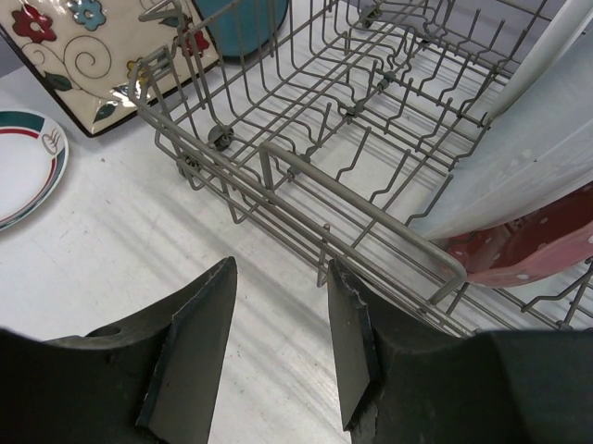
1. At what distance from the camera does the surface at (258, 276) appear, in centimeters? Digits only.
38.8
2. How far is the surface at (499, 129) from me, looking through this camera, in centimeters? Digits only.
35.1
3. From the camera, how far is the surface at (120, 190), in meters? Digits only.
0.441
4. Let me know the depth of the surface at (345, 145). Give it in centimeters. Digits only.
46.3
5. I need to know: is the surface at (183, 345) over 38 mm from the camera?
Yes
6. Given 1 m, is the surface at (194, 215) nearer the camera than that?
Yes
